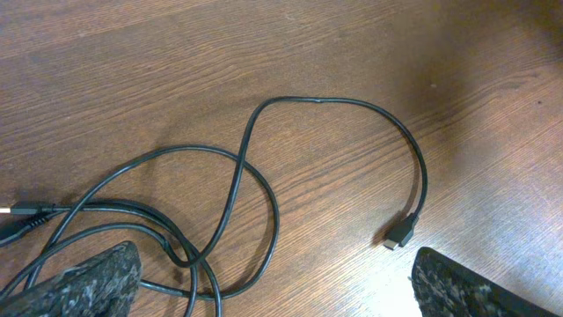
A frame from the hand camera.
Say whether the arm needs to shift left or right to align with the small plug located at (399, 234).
right

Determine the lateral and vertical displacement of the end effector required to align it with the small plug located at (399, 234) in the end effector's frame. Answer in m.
right by 0.127 meters, down by 0.135 meters

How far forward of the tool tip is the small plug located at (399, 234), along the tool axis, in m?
roughly 0.168 meters

